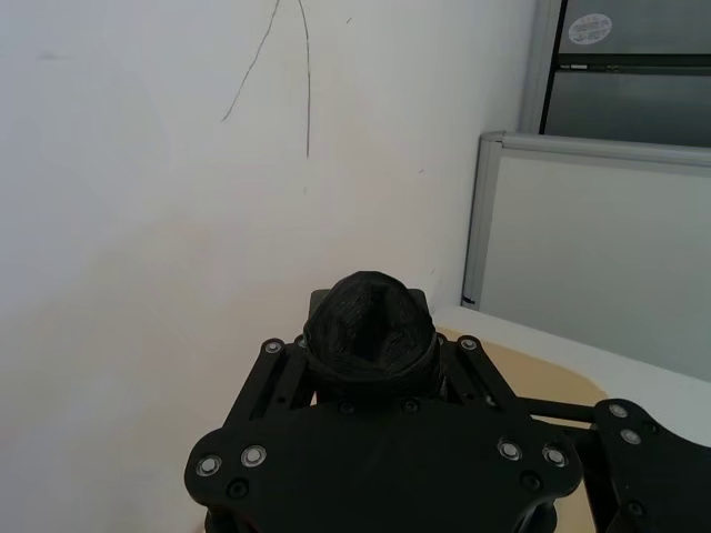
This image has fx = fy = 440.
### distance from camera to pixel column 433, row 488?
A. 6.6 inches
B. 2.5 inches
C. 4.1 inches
C.

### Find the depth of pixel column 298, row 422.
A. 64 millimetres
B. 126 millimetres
B.

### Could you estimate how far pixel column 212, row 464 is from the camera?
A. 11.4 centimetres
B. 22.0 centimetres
A.

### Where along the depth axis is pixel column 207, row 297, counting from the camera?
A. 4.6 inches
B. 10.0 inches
B.

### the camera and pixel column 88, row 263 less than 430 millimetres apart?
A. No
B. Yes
B.

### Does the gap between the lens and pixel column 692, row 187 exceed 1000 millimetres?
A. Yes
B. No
B.

